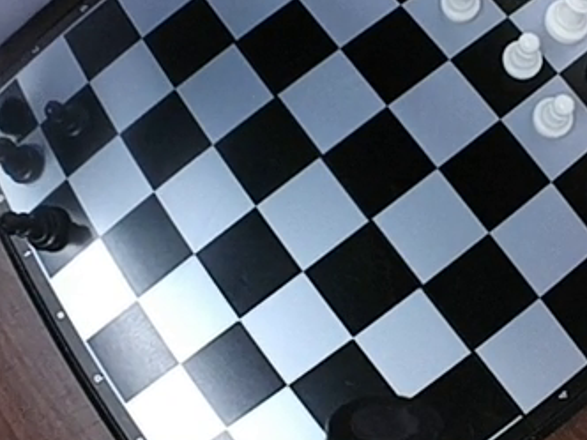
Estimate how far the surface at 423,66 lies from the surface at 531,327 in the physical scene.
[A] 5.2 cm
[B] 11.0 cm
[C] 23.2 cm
[B] 11.0 cm

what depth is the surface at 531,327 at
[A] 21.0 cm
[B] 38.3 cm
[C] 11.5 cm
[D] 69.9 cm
[A] 21.0 cm

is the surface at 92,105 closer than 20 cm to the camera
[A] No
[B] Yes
[A] No

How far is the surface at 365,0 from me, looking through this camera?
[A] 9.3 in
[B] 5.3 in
[A] 9.3 in

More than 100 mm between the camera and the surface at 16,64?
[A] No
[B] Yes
[B] Yes

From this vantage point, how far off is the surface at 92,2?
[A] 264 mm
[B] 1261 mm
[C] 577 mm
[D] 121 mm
[A] 264 mm

